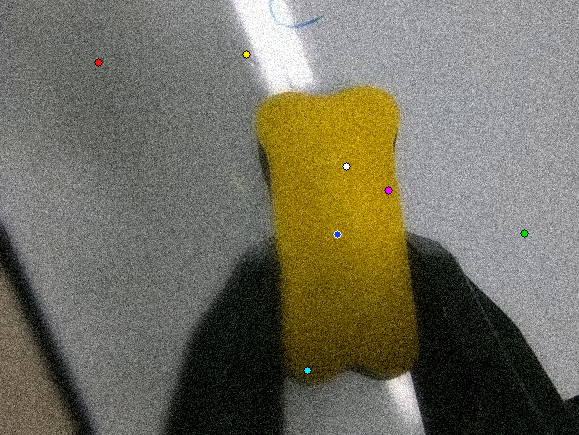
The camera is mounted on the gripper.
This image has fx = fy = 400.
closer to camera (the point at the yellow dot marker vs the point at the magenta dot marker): the point at the magenta dot marker
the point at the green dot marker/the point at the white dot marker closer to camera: the point at the white dot marker
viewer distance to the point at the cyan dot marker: 3 in
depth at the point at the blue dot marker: 3 in
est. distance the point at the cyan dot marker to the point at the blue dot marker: 1 in
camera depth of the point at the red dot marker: 5 in
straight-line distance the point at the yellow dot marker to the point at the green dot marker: 4 in
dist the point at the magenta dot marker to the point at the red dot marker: 4 in
